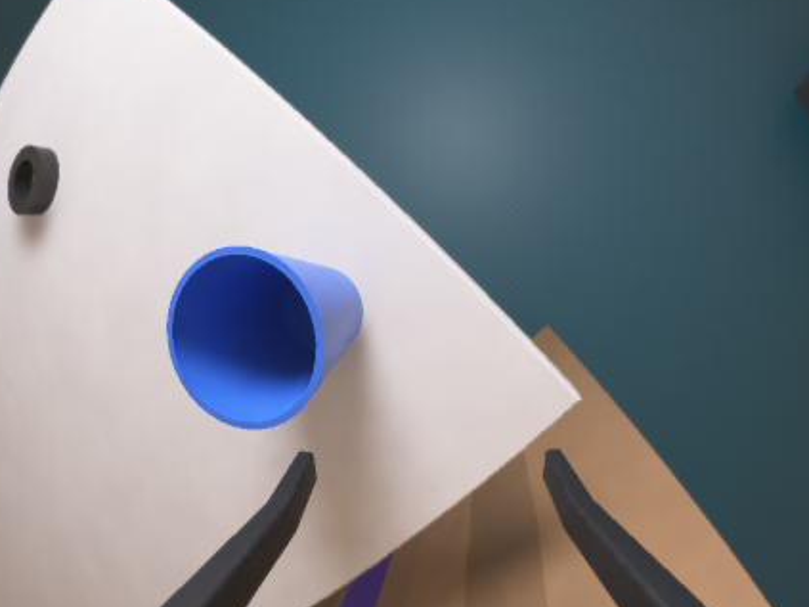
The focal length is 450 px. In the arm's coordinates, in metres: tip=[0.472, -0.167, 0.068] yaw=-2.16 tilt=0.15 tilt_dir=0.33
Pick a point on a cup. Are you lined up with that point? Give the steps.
Cup: pixel (259, 332)
Spot straight below the gripper: (452, 380)
Gap right in the image ≈ -0.094 m
Gap up in the image ≈ 0.030 m
Image right, in the arm's axes = (cos(yaw), sin(yaw)) = (cos(-2.16), sin(-2.16)) = (-0.556, -0.831)
Image up, in the arm's axes = (-sin(yaw), cos(yaw)) = (0.831, -0.556)
Move = gap right × image right + gap up × image up = -0.094 × (-0.556, -0.831) + 0.030 × (0.831, -0.556) = (0.077, 0.061) m
Target = tip + move = (0.472, -0.167) + (0.077, 0.061) = (0.549, -0.106) m
Distance to move = √(0.077² + 0.061²) = 0.098 m
Lined up (within 0.02 m)? 0.098 ≥ 0.02, so no
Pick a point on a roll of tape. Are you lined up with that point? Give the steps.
Roll of tape: pixel (43, 180)
Spot straight below the gripper: (452, 380)
Gap right in the image ≈ -0.296 m
Gap up in the image ≈ 0.138 m
Image right, in the arm's axes = (cos(yaw), sin(yaw)) = (cos(-2.16), sin(-2.16)) = (-0.556, -0.831)
Image up, in the arm's axes = (-sin(yaw), cos(yaw)) = (0.831, -0.556)
Move = gap right × image right + gap up × image up = -0.296 × (-0.556, -0.831) + 0.138 × (0.831, -0.556) = (0.279, 0.169) m
Target = tip + move = (0.472, -0.167) + (0.279, 0.169) = (0.751, 0.002) m
Distance to move = √(0.279² + 0.169²) = 0.326 m
Lined up (within 0.02 m)? 0.326 ≥ 0.02, so no
